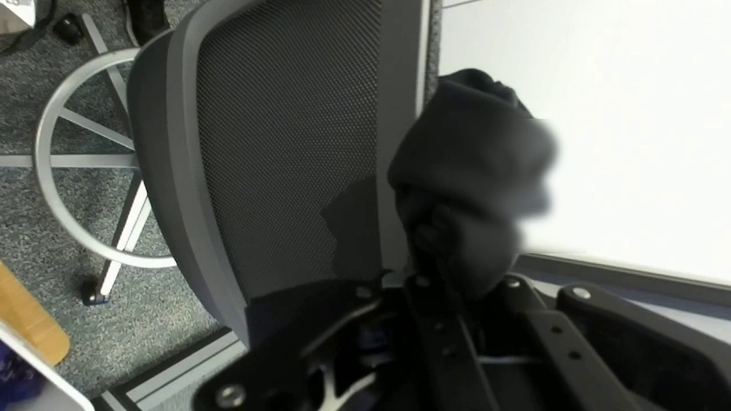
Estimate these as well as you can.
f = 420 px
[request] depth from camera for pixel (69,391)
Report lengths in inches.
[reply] The camera is 14.5 in from pixel (69,391).
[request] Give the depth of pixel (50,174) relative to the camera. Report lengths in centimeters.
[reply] Close to 81.5 cm.
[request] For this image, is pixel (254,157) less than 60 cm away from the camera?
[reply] Yes.
